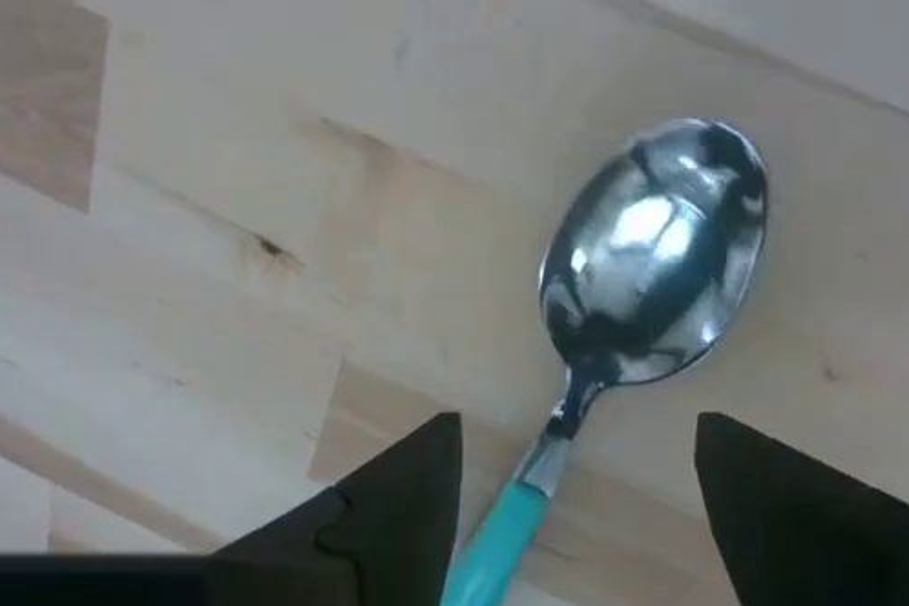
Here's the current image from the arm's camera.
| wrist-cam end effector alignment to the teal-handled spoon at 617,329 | Right 7 millimetres; up 16 millimetres. |
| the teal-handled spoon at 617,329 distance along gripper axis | 13 millimetres. |
